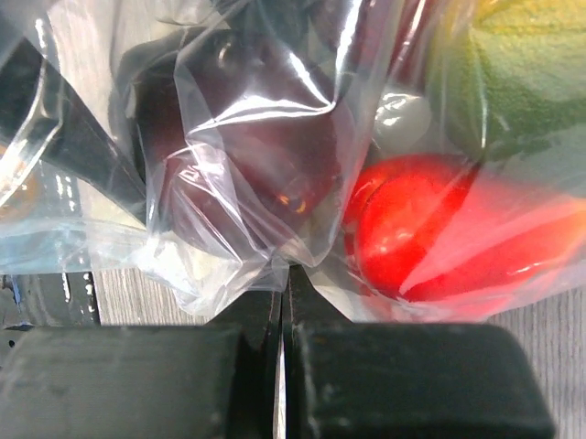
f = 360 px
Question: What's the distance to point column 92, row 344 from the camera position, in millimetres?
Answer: 34 mm

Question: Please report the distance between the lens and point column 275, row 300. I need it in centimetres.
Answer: 9.8 cm

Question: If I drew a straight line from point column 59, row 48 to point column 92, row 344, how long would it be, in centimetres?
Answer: 22.0 cm

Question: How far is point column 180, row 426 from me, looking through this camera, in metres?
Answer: 0.029 m

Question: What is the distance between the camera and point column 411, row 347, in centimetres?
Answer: 3.3 cm

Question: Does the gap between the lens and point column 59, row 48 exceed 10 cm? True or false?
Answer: True

